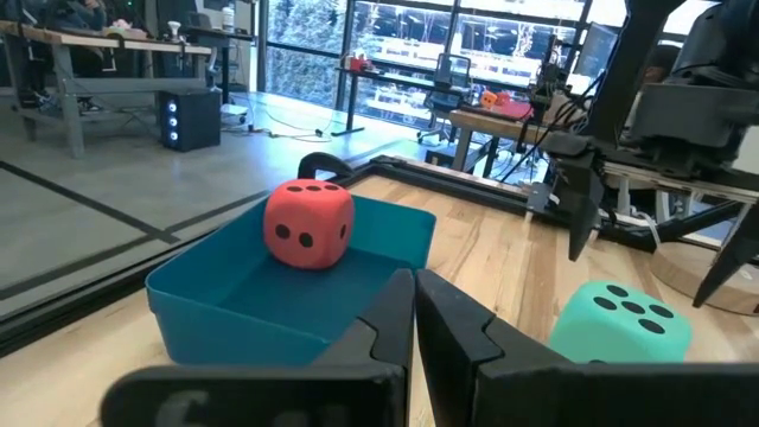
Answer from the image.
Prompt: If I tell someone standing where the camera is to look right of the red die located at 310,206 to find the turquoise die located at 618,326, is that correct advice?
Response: yes

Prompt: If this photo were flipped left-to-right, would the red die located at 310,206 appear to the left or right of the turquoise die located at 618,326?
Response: right

